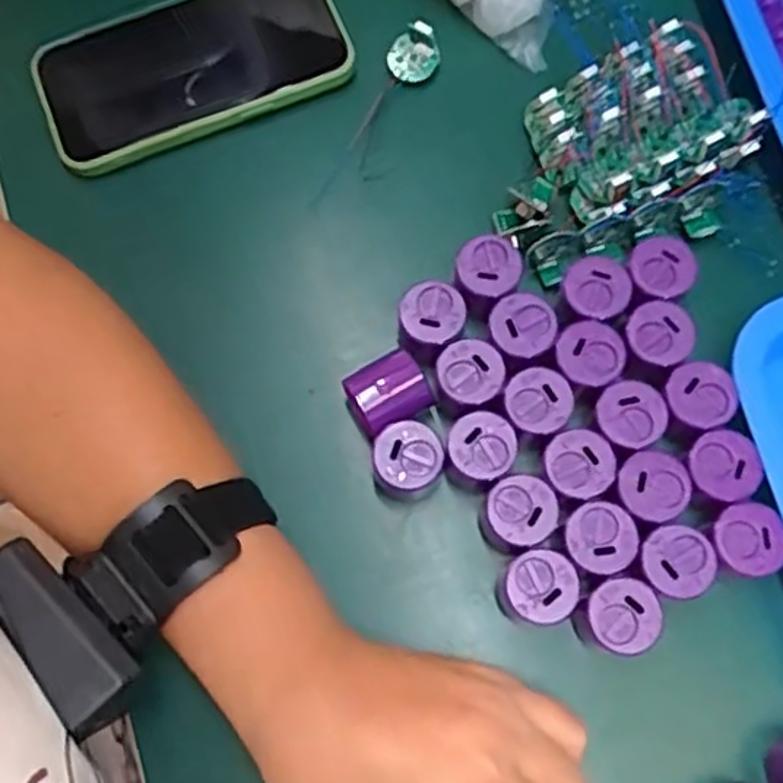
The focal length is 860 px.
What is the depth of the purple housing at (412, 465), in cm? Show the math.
Opposite edges: (408, 419), (408, 500)
True span ≈ 3.4 cm
Span in the image = 500 − 419 = 81 px
Depth = focal length × true span ÷ span in the image = 860 × 3.4 ÷ 81 = 36.1 cm
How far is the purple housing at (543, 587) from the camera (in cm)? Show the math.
Opposite edges: (496, 587), (580, 587)
True span ≈ 3.4 cm
Span in the image = 580 − 496 = 84 px
Depth = focal length × true span ÷ span in the image = 860 × 3.4 ÷ 84 = 34.8 cm
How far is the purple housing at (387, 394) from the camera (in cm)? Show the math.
Opposite edges: (350, 413), (422, 371)
True span ≈ 3.6 cm
Span in the image = √((422 − 350)² + (413 − 371)²) = 83 px
Depth = focal length × true span ÷ span in the image = 860 × 3.6 ÷ 83 = 37.3 cm
